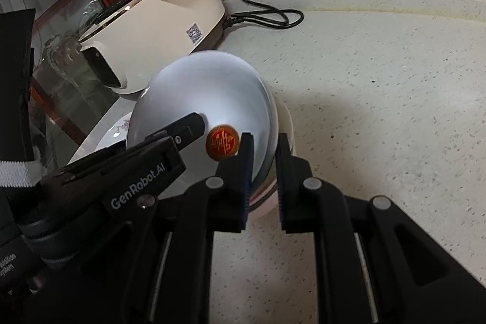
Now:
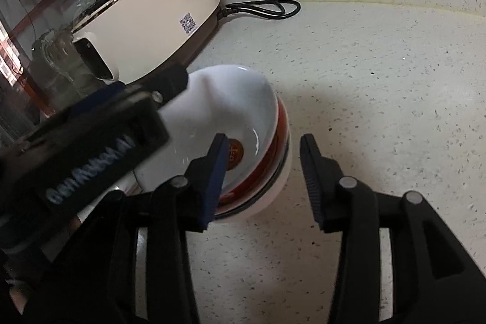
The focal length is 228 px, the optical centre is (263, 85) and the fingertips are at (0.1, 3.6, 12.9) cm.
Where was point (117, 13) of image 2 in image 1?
[125, 23]
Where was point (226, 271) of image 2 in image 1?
[233, 272]
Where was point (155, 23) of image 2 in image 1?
[163, 33]
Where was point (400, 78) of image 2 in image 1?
[400, 85]
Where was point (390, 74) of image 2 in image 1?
[391, 82]
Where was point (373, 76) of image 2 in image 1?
[373, 84]
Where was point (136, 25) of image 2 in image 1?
[144, 35]
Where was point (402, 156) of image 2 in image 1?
[401, 161]
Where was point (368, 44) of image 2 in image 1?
[370, 52]
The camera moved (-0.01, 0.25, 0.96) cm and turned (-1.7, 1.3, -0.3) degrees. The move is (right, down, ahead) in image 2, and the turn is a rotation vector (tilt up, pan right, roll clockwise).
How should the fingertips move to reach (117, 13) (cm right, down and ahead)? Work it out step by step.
In image 1: (125, 23)
Lens distortion: too large to triangulate
Estimated depth ≈ 24.5 cm
Right of the camera ≈ -19.5 cm
Down from the camera ≈ -9.6 cm
From the fingertips = (right, down, depth) - fingertips = (-19.5, -9.6, 24.5) - (0.1, 3.6, 12.9) = (-19.6, -13.2, 11.6) cm
Between the fingers? no
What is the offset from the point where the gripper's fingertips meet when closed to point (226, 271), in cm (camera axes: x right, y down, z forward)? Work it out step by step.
In image 1: (233, 272)
Lens distortion: too large to triangulate
Estimated depth ≈ 13.0 cm
Right of the camera ≈ -2.9 cm
Down from the camera ≈ 14.4 cm
From the fingertips = (right, down, depth) - fingertips = (-2.9, 14.4, 13.0) - (0.1, 3.6, 12.9) = (-3.0, 10.8, 0.1) cm
Between the fingers? no
